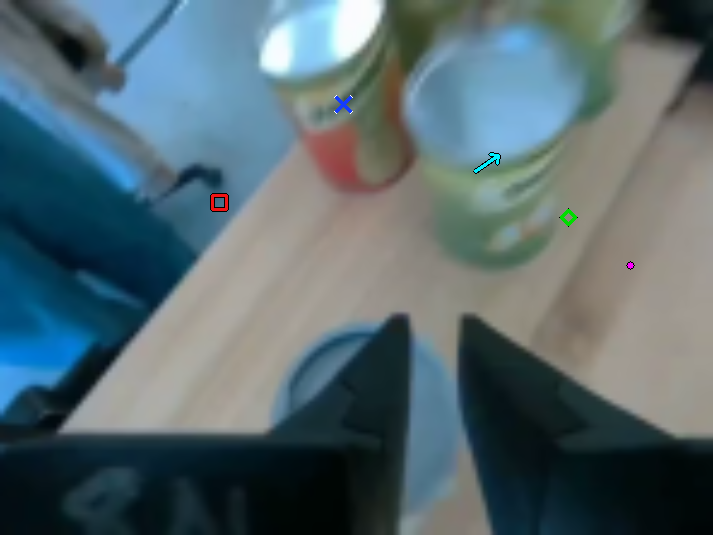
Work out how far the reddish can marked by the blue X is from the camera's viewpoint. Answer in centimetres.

23.4

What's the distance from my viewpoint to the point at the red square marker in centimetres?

144.9

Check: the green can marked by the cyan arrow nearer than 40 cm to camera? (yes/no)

yes

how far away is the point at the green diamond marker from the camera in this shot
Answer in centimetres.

25.5

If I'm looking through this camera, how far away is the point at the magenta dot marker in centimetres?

27.7

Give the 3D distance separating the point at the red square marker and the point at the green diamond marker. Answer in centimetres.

131.1

